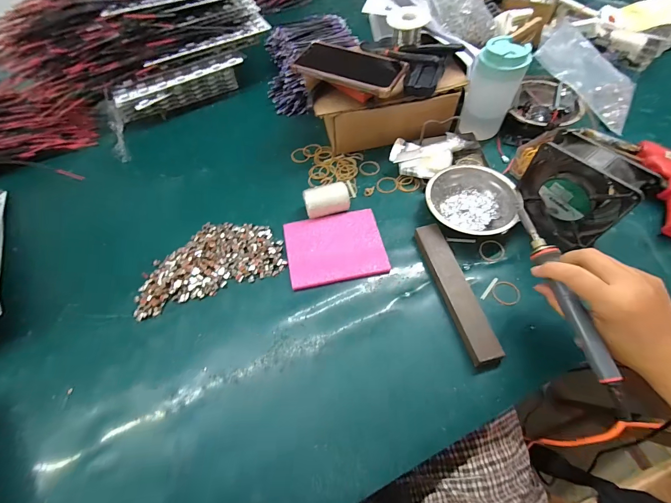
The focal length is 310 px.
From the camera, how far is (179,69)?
597mm

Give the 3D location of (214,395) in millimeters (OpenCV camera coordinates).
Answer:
(-142, 169, 361)

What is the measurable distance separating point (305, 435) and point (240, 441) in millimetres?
70

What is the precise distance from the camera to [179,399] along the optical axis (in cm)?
35.7

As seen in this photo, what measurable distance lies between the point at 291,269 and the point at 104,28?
1.713 ft

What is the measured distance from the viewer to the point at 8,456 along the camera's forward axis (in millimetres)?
342

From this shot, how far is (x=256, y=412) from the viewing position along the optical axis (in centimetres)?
34.7

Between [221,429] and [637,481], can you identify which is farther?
[637,481]

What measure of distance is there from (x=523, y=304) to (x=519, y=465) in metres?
0.203

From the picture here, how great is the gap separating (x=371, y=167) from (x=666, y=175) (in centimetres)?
42.9

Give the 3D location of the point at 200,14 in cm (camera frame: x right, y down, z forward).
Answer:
(-24.6, -43.3, 56.1)

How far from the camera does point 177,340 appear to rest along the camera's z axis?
1.297 ft

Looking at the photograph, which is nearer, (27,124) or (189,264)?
(189,264)

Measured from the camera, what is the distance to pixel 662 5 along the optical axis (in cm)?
62.9

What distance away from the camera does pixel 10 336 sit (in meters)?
0.405

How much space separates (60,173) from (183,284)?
14.62 inches

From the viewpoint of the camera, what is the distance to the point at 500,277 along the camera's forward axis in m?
0.413

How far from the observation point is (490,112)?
1.719 feet

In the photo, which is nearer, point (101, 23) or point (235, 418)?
point (235, 418)

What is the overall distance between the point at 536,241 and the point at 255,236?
36.6 centimetres

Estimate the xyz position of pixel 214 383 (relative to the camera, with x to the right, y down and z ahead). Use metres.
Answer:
(-0.144, 0.157, 0.368)

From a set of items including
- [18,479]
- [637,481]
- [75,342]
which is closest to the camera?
[18,479]

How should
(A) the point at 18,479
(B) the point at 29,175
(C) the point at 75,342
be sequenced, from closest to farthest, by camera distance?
(A) the point at 18,479 → (C) the point at 75,342 → (B) the point at 29,175
